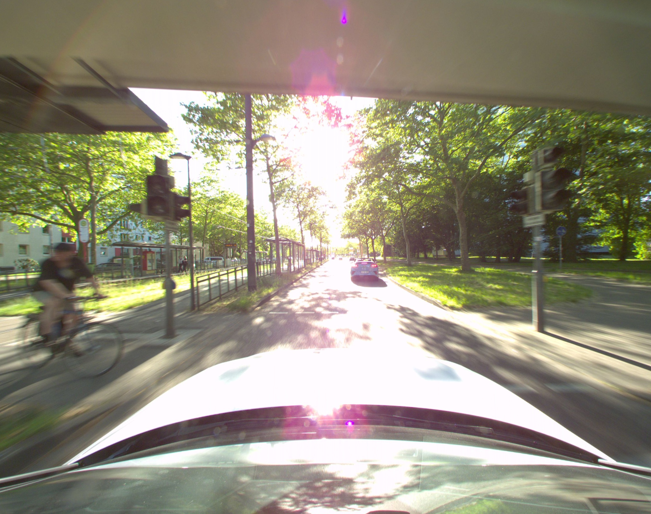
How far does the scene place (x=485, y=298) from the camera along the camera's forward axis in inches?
299

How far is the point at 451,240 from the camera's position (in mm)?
30150

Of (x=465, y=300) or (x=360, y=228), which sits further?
(x=360, y=228)

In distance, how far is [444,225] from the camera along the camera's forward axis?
3510 centimetres

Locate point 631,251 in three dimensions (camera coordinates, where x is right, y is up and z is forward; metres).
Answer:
(33.11, 0.57, 25.94)

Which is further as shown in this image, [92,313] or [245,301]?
[245,301]

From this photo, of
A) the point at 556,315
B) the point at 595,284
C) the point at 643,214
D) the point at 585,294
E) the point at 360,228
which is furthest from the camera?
the point at 360,228

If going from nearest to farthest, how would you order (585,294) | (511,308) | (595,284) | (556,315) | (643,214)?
1. (556,315)
2. (511,308)
3. (585,294)
4. (595,284)
5. (643,214)

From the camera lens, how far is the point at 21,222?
1057 inches

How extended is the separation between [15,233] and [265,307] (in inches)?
1631

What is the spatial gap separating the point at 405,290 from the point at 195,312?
8.30m

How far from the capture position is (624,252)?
2171cm

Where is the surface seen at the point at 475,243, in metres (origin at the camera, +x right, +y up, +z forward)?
(18.21, 1.64, 29.37)

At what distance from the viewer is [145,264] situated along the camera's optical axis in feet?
65.6

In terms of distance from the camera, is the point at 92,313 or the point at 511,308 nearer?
the point at 92,313

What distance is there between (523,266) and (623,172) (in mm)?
8346

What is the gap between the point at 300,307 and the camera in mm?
7402

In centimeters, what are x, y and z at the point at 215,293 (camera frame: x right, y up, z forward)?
(-430, -140, 959)

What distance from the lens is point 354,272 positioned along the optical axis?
48.2ft

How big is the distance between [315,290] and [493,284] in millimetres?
7447

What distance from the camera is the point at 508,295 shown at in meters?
7.93

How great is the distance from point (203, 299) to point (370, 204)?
25.6 meters

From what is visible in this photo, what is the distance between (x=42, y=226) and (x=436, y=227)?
55.4m
